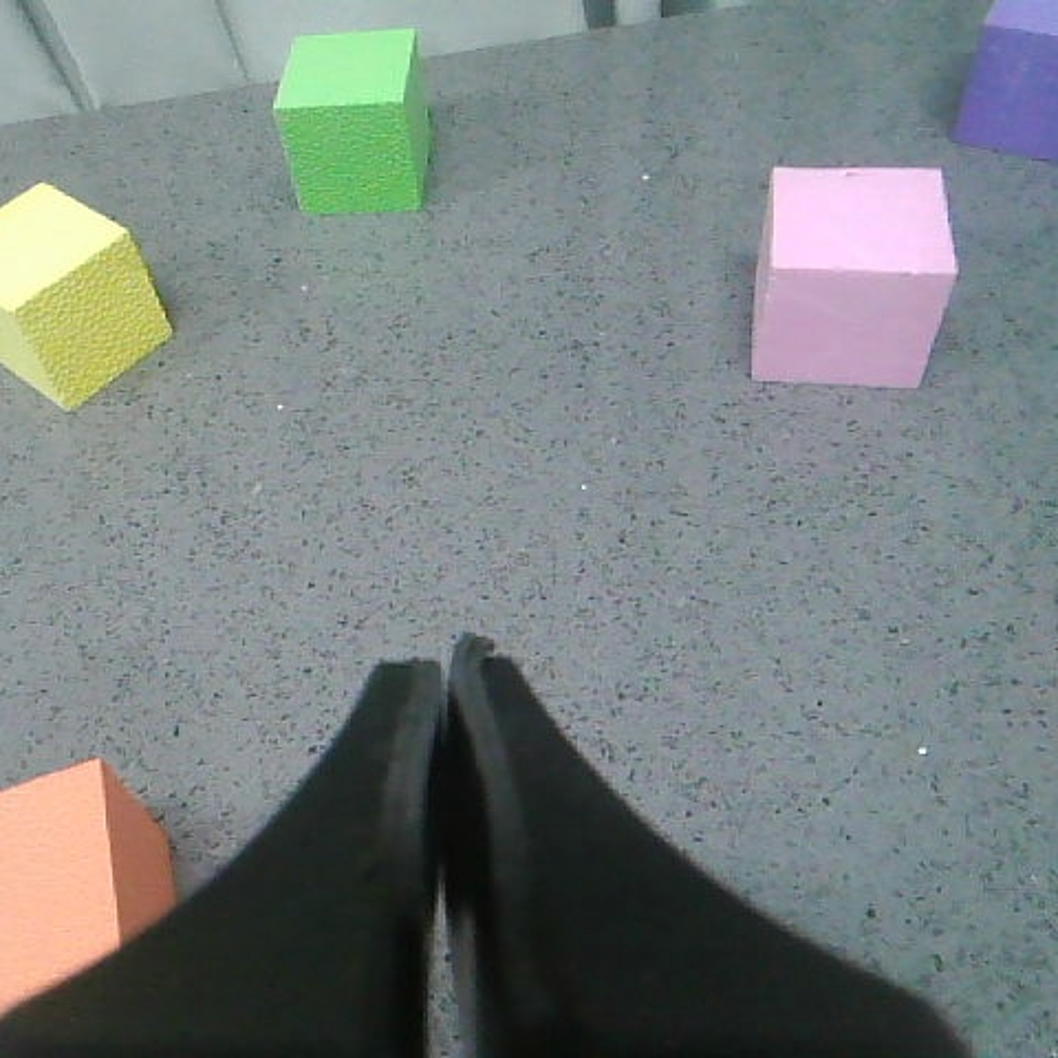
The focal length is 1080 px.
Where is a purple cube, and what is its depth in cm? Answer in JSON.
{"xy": [1054, 56], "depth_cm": 46.3}
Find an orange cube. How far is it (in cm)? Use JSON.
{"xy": [7, 891], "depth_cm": 27.7}
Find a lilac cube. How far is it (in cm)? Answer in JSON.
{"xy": [854, 281], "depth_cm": 38.7}
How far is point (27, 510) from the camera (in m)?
0.44
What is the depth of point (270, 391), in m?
0.47
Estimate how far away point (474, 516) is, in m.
0.41
